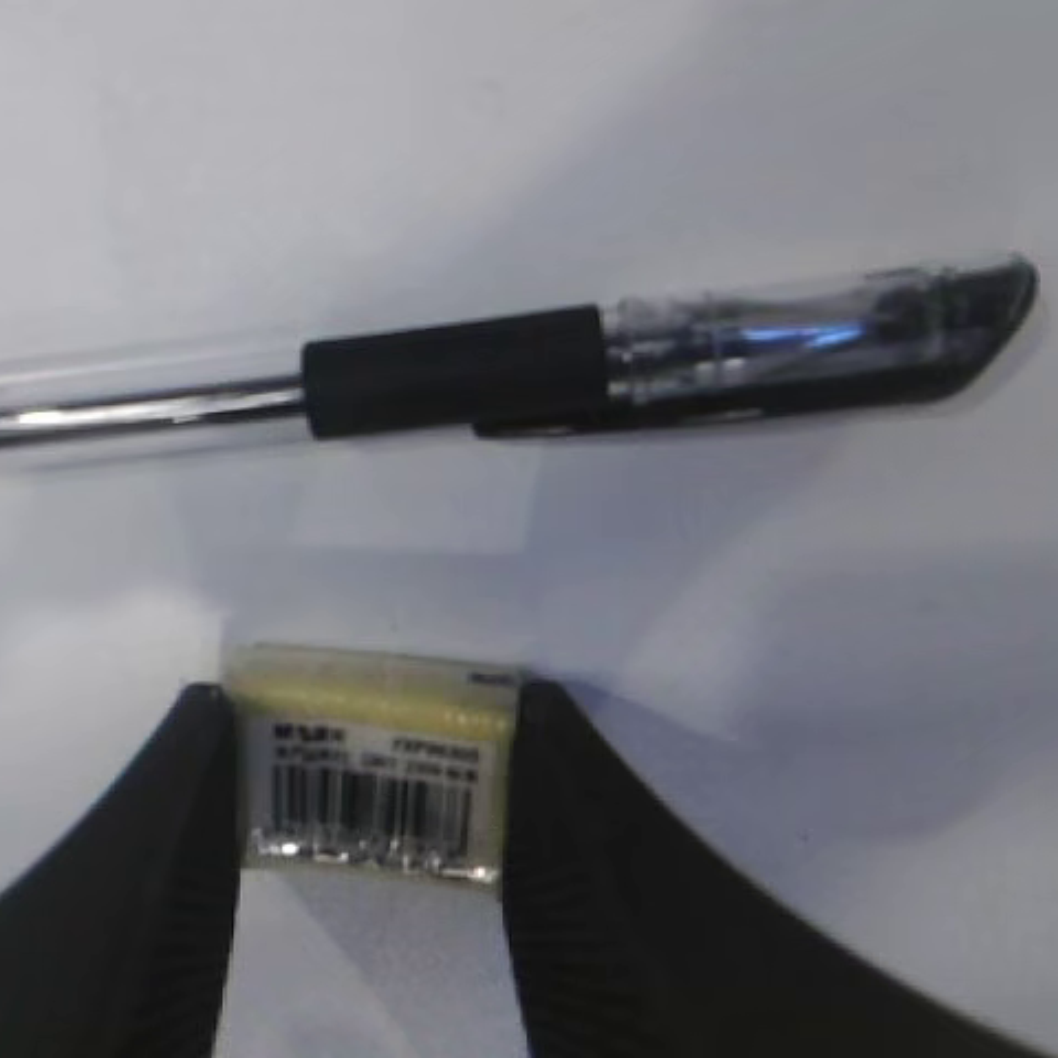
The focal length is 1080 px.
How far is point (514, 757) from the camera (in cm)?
10.4
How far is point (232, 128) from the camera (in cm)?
10.6
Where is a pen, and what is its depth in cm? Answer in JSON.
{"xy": [898, 336], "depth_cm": 9.8}
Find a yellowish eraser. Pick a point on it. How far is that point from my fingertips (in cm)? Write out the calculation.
Where the fingertips would meet: at (365, 714), depth: about 12.1 cm
Yellowish eraser: at (375, 754), depth: about 10.8 cm
Forward = object depth - fingertip depth = 10.8 - 12.1 = -1.3 cm
Right of the fingertips: about 0.1 cm
Down from the fingertips: about 0.1 cm
Total distance = sqrt(forward^2 + right^2 + down^2) = sqrt((-1.3)^2 + 0.1^2 + 0.1^2) = 1.3 cm
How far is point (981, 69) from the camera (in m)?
0.098
